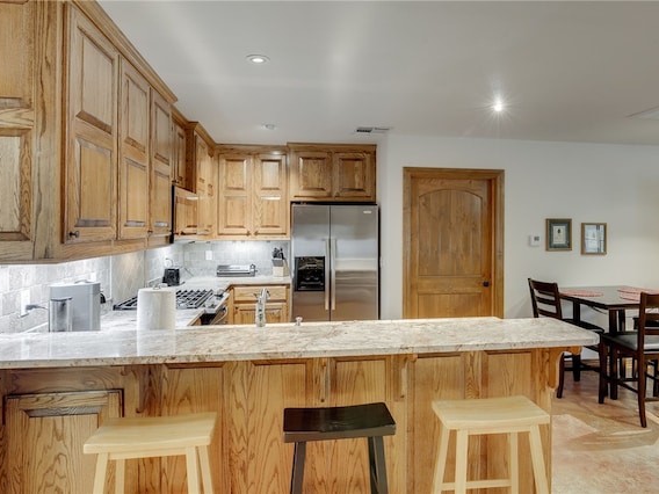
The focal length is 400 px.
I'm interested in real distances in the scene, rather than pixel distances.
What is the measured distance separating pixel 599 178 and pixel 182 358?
15.3ft

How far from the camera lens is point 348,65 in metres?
2.32

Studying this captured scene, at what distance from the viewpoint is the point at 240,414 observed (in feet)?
5.56

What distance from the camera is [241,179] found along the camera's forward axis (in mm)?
4452

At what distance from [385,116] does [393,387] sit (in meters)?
2.34

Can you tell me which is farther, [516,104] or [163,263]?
[163,263]

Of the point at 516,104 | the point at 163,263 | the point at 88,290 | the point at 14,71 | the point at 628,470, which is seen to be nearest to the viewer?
the point at 14,71

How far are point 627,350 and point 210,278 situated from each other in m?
3.97

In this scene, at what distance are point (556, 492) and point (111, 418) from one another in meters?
2.34

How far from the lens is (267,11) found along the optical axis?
5.82 ft

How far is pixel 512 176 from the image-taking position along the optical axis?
4.13 metres

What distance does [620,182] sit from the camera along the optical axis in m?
4.36

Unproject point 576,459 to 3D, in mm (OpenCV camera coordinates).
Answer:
(1579, 1364, 2546)

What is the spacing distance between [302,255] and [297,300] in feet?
1.54

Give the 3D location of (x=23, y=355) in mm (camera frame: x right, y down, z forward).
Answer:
(-1116, 396, 1431)

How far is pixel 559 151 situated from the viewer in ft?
13.9

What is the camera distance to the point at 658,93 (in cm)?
281

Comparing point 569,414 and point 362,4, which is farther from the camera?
point 569,414

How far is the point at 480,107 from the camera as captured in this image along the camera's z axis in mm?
3067

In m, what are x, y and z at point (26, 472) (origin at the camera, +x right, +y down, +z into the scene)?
(-1.21, 0.90, 1.57)

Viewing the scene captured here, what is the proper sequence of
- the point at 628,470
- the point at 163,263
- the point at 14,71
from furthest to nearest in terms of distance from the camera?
the point at 163,263, the point at 628,470, the point at 14,71

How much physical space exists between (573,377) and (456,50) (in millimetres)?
3397

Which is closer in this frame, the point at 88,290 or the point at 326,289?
the point at 88,290
